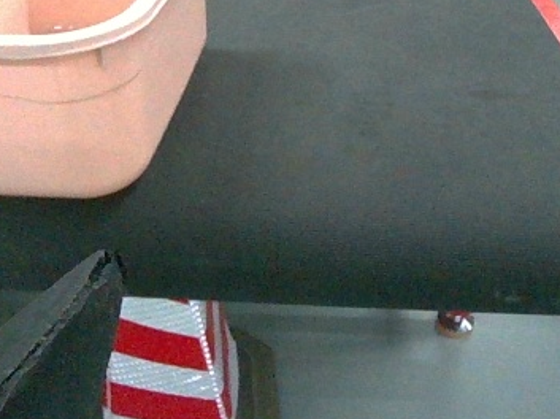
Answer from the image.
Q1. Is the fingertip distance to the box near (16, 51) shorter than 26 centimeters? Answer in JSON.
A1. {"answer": false}

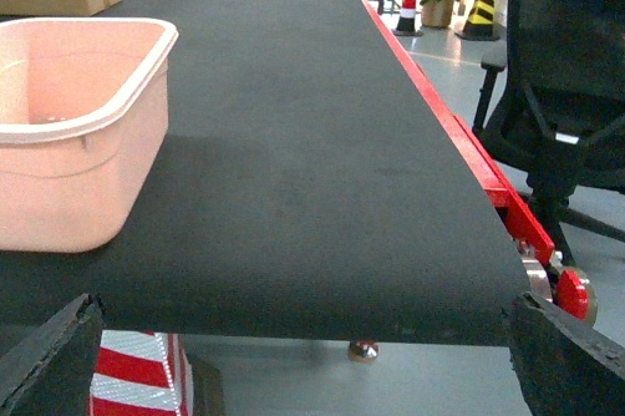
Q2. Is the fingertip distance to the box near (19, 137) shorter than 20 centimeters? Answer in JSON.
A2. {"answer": false}

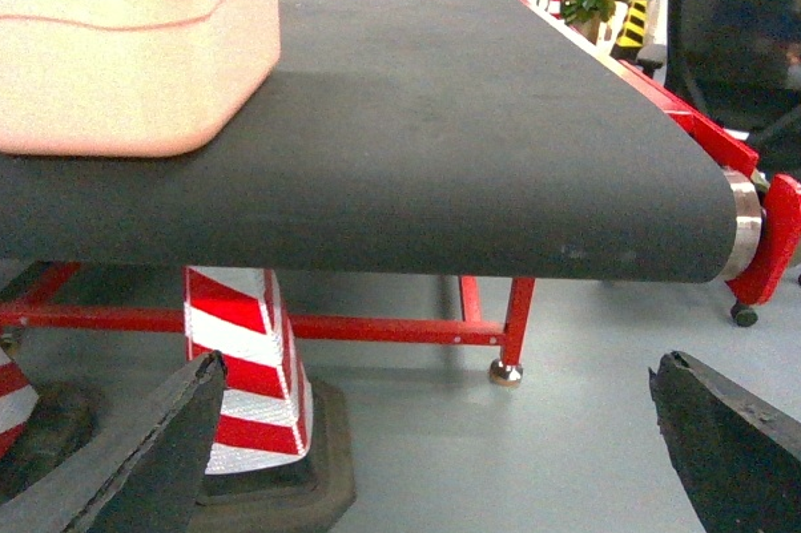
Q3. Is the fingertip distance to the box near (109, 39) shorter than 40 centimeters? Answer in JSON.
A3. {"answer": true}

